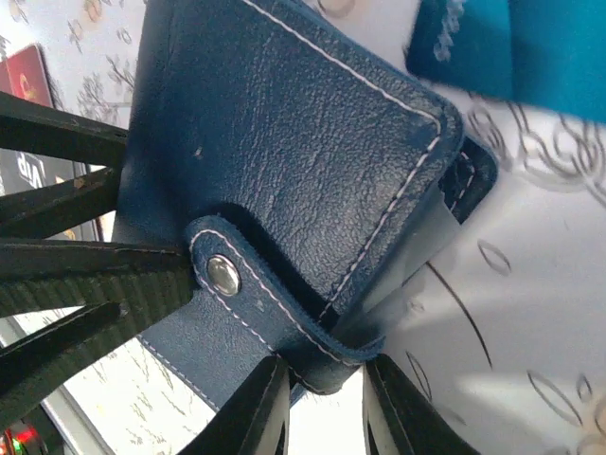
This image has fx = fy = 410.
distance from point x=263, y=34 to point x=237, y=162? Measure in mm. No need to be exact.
Best guess: 24 mm.
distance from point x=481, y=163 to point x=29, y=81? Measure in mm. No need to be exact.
Best guess: 186 mm.
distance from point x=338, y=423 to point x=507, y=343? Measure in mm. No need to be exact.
Best guess: 55 mm.
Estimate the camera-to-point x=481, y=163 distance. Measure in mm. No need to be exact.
Its depth is about 66 mm.
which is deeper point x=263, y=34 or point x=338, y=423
Probably point x=338, y=423.
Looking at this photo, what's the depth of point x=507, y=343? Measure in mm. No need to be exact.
I'd say 73 mm.
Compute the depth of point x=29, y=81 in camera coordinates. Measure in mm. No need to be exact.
About 174 mm from the camera.
